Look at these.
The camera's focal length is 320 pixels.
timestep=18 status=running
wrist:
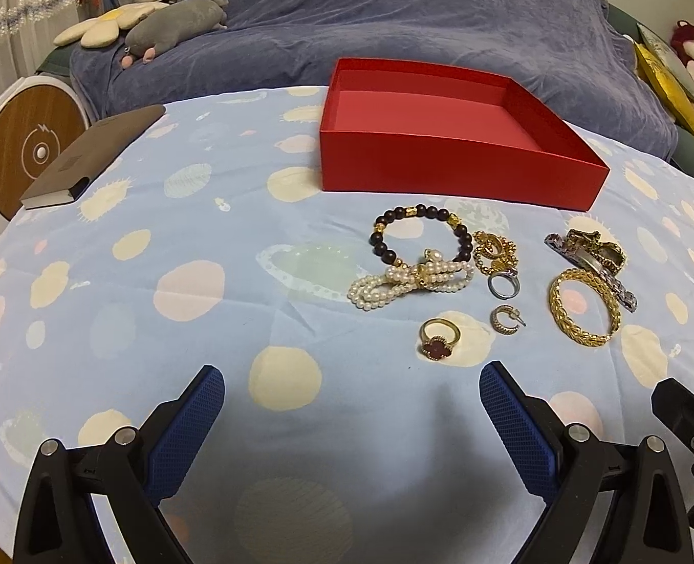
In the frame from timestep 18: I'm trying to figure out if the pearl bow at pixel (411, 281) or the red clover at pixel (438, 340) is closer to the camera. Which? The red clover, by the look of it.
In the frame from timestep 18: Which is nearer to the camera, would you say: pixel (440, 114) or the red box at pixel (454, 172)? Should be the red box at pixel (454, 172).
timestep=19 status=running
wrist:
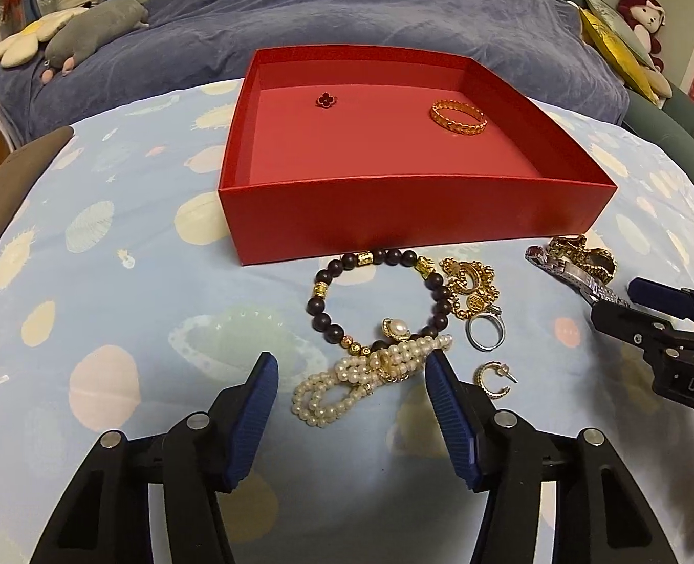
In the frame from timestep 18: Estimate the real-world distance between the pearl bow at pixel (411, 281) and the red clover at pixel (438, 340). Roughly 37 mm.
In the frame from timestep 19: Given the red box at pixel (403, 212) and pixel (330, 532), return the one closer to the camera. Closer: pixel (330, 532)
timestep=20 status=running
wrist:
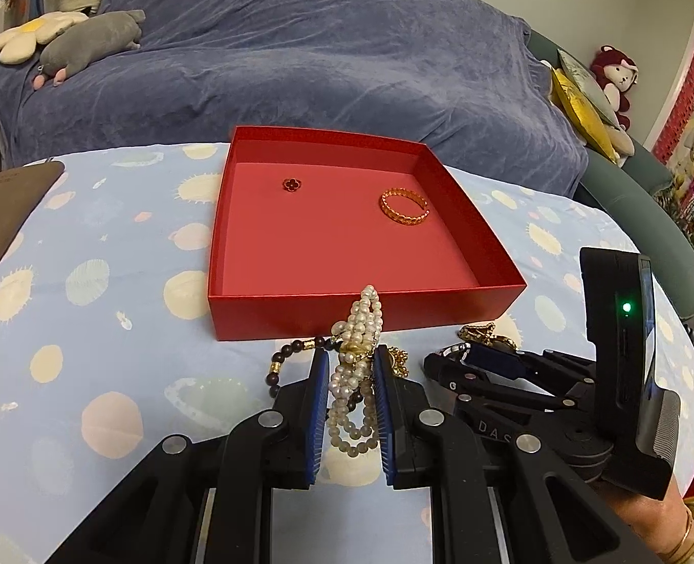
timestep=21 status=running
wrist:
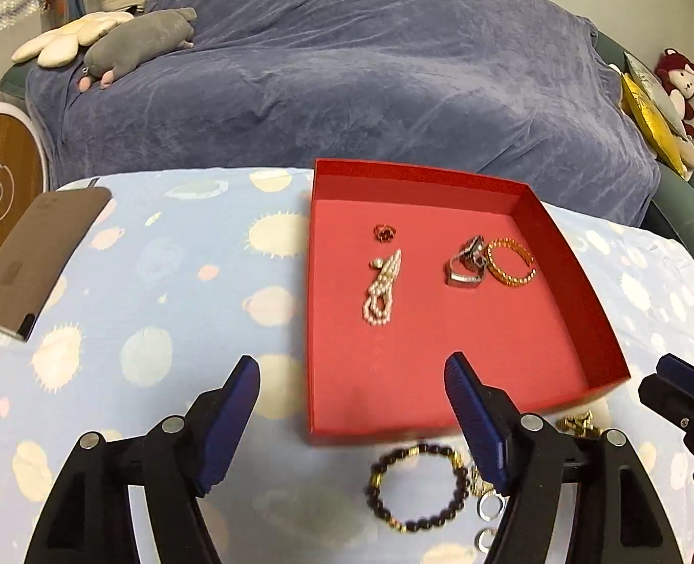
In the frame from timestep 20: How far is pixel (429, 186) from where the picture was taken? 377 mm, roughly.
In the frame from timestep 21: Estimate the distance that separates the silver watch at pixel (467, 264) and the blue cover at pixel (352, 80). Straight line: 601 mm.
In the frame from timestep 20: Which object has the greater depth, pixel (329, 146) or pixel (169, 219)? It's pixel (329, 146).
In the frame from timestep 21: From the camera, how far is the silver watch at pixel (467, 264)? About 280 mm from the camera.
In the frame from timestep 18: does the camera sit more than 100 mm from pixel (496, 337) yes
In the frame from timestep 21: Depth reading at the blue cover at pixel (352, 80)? Maybe 648 mm.
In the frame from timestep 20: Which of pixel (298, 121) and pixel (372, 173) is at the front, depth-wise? Pixel (372, 173).
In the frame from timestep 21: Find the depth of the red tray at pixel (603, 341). 199 mm.
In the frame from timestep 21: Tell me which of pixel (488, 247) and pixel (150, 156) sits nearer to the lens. Should be pixel (488, 247).
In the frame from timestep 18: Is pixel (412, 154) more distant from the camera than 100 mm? yes
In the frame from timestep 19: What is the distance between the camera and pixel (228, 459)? About 65 mm from the camera.
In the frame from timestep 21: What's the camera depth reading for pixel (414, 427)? I'd say 145 mm.
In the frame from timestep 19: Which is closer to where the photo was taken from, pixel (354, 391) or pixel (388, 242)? Pixel (354, 391) is the nearer one.
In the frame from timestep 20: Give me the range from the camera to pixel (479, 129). The depth is 844 mm.
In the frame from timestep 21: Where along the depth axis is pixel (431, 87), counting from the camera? It's roughly 666 mm from the lens.
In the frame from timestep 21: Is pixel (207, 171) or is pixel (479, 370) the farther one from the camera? Looks like pixel (207, 171).
